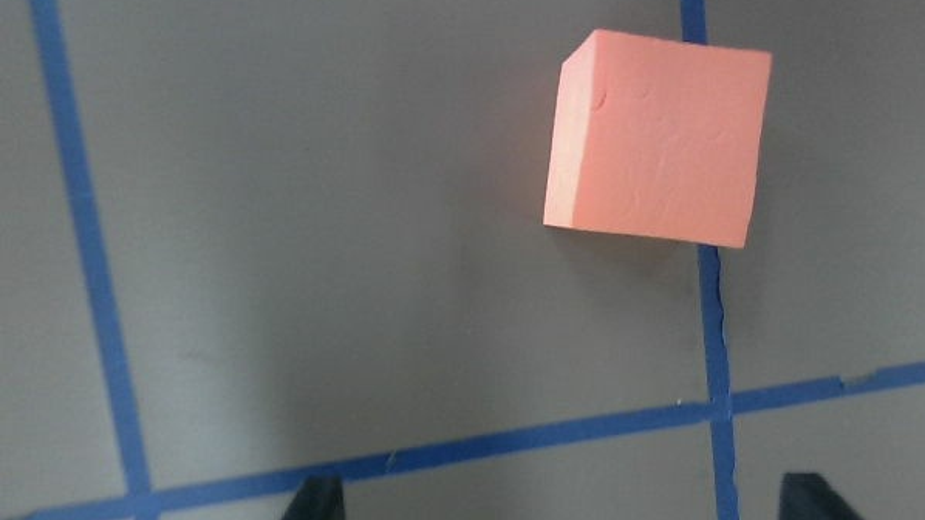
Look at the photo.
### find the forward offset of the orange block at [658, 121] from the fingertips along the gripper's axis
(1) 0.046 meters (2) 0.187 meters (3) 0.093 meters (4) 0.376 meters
(3) 0.093 meters

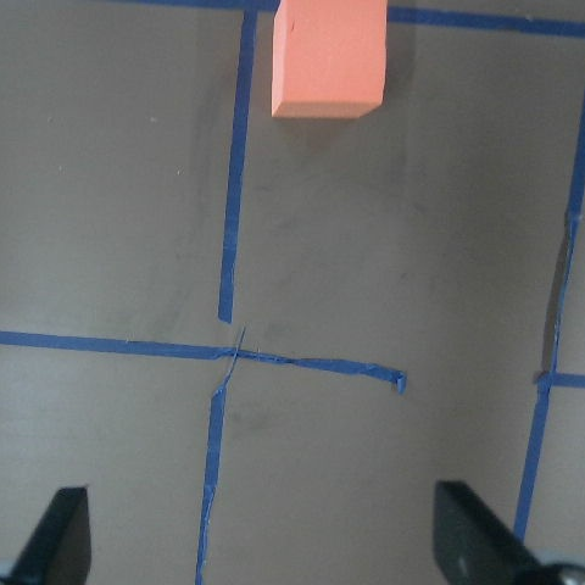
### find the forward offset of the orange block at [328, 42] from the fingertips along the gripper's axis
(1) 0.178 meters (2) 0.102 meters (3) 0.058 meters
(1) 0.178 meters

